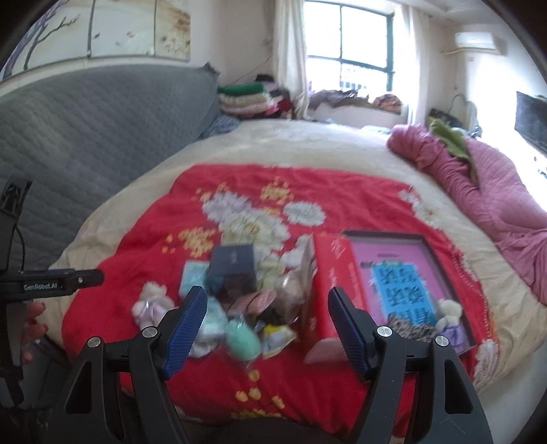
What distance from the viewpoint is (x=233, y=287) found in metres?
0.324

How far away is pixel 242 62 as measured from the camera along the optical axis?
2.104 metres

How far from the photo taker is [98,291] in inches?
12.21

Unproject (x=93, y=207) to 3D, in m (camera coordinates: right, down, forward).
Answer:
(-0.613, -0.092, 0.540)

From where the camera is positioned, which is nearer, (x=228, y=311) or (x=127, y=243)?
(x=228, y=311)

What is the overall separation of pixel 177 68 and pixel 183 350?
171.9cm

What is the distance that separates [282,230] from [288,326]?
247 millimetres

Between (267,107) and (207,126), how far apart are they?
2.086 feet

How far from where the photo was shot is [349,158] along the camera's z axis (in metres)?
0.907

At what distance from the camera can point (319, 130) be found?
1.377 m

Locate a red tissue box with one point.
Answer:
(325,289)

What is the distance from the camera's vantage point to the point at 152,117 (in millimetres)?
825

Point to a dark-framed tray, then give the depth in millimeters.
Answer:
[427, 246], 395 millimeters

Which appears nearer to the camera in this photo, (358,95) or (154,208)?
(154,208)

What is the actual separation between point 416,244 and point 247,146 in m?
0.899

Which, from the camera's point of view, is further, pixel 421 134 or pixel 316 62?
pixel 316 62

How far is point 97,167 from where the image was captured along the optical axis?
54.8 centimetres

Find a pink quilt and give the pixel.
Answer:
(496, 184)

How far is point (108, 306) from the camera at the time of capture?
296mm

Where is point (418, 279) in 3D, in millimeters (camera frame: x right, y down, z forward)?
(305, 93, 349)
